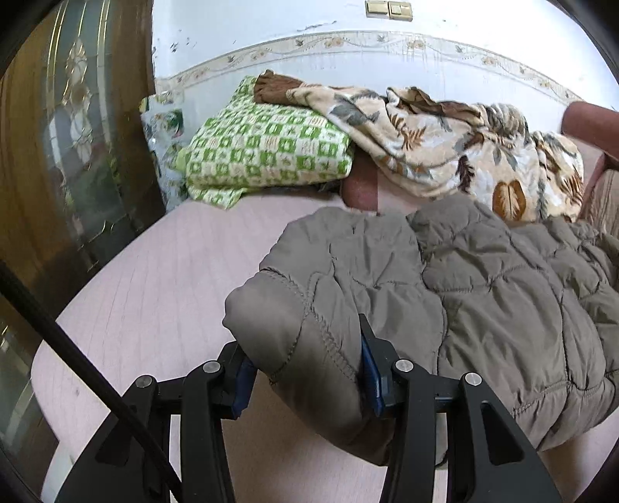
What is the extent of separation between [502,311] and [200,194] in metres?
0.750

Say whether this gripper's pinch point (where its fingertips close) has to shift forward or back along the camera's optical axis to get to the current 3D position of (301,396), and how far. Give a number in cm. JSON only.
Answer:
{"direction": "back", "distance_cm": 4.7}

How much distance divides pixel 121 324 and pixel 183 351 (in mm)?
145

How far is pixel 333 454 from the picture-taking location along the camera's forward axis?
0.142 meters

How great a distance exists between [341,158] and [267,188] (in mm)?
284

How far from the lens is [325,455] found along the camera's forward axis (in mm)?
142

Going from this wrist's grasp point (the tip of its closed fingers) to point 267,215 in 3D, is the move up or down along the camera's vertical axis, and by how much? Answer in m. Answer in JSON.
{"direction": "up", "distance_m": 0.138}

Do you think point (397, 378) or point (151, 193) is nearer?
point (397, 378)

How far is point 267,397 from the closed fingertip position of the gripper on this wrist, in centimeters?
12.7

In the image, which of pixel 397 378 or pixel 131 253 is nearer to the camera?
pixel 397 378

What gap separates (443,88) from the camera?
1.949 ft

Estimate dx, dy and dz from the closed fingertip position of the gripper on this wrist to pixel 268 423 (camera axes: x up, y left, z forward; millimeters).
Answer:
(-115, 36, 46)

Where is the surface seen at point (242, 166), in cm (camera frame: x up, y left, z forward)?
(23.7, 17.0, 57.0)

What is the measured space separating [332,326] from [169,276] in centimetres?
40.1

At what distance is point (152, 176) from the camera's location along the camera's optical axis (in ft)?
2.815

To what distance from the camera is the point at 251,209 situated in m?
0.596

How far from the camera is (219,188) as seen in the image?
65.8cm

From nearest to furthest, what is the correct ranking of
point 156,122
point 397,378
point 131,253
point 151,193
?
point 397,378
point 131,253
point 156,122
point 151,193

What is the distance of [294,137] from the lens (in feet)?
1.654

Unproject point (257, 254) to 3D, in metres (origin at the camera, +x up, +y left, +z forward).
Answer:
(0.007, 0.095, 0.437)

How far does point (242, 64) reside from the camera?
70.7 centimetres

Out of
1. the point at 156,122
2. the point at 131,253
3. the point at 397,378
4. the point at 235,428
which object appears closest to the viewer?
the point at 397,378

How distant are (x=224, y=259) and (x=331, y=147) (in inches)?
12.98

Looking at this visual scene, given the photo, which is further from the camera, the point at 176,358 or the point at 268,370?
the point at 176,358

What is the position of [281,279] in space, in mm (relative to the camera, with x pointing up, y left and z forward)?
(-10, 12, 105)

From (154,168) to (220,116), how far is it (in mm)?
447

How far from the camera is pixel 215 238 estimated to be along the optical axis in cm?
49.7
